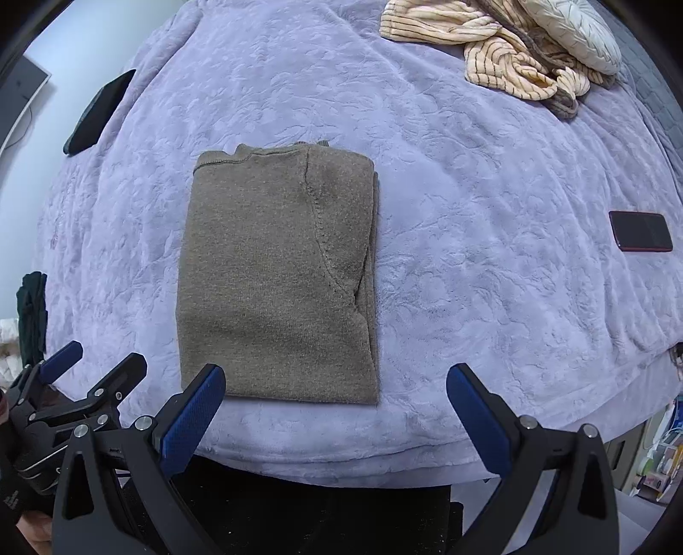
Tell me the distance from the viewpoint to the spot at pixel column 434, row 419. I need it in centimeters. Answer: 22.1 centimeters
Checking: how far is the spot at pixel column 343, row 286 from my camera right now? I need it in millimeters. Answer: 214 millimeters
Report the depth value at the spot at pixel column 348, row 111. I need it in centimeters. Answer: 30.9 centimeters
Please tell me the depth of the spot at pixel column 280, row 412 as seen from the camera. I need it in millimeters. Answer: 240 millimeters
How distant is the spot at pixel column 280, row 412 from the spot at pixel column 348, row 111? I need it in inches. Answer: 15.3 inches
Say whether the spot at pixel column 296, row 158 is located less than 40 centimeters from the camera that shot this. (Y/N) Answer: Y
